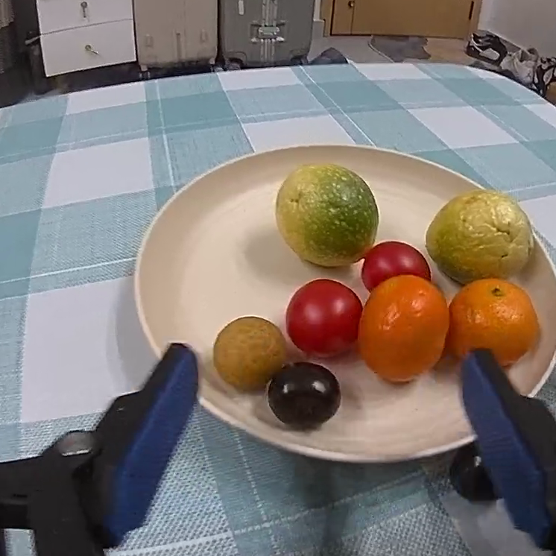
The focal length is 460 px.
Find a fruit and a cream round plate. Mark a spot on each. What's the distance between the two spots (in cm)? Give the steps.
Fruit: at (326, 212), depth ≈ 20.0 cm
Cream round plate: at (215, 259), depth ≈ 22.3 cm
Offset in the image plane ≈ 6.0 cm
Depth offset = 22.3 - 20.0 = 2.3 cm
Total distance = √(offset in the image plane² + depth offset²) = √(6.0² + 2.3²) = 6.4 cm
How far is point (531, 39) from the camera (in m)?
2.02
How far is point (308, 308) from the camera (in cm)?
17.4
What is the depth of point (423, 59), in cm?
196.0
